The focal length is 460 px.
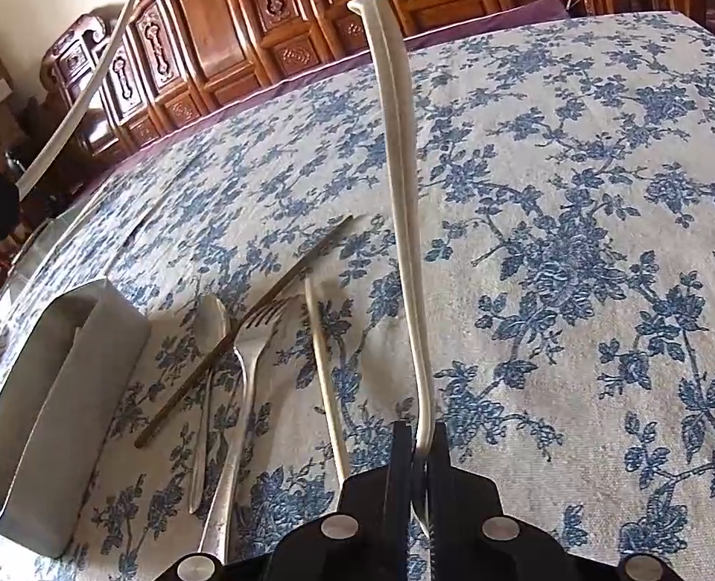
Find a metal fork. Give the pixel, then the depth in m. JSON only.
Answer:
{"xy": [246, 374], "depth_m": 0.254}

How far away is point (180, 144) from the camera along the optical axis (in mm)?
742

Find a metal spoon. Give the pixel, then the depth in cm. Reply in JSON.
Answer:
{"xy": [211, 324], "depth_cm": 30.5}

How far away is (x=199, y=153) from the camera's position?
63.0 cm

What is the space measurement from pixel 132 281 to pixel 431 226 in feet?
1.023

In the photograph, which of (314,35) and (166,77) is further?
(166,77)

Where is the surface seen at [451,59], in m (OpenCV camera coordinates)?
(0.104, -0.277, 0.490)

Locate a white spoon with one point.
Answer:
(399, 210)

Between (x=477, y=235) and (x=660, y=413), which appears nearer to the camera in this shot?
(x=660, y=413)

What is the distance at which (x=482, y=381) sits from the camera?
7.34 inches

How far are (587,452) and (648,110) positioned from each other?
0.890 feet

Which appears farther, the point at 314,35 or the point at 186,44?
the point at 186,44

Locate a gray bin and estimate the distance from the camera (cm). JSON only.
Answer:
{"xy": [49, 411], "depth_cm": 23.9}

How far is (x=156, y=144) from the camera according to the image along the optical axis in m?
1.493

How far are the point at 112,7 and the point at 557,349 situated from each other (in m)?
1.892

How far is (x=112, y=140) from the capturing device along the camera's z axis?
5.307 ft

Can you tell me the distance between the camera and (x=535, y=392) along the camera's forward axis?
172mm

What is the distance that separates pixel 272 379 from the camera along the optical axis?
242 mm

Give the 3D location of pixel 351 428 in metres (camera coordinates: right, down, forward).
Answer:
(-0.003, 0.061, 0.199)

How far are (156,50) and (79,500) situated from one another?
5.155 ft

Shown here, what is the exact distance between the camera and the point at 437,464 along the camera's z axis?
9.9 centimetres
